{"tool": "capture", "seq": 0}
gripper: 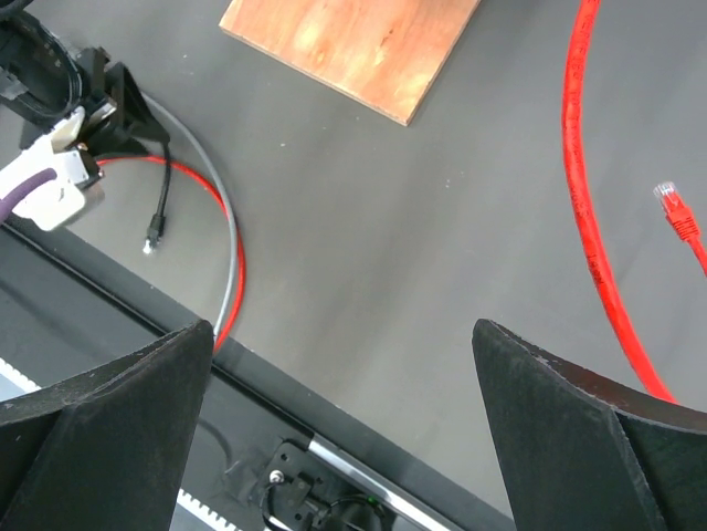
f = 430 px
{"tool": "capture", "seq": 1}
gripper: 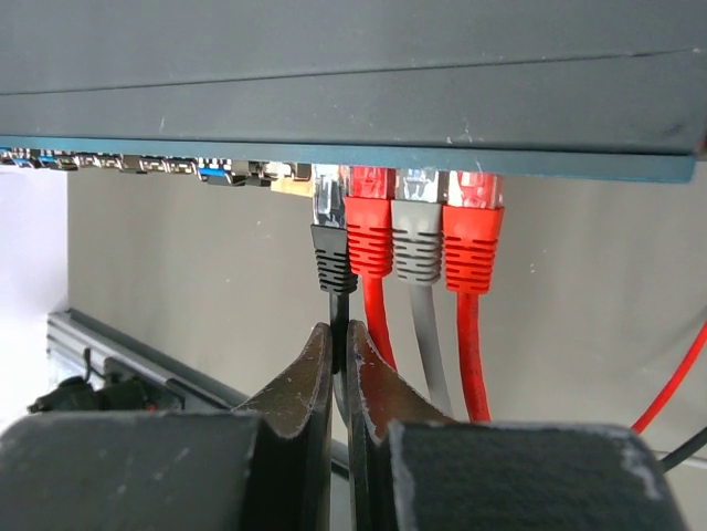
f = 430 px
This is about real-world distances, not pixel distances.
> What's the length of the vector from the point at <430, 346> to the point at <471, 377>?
About 1.6 cm
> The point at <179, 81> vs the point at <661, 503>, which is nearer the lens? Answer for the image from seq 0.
The point at <661, 503>
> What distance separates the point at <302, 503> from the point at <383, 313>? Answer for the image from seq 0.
About 19.7 cm
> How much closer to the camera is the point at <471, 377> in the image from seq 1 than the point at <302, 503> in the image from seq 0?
28.7 cm
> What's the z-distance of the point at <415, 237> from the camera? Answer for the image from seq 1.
About 11.4 cm
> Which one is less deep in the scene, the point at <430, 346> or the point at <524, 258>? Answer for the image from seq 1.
The point at <430, 346>
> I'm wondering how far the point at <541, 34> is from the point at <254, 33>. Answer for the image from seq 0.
About 28.4 cm
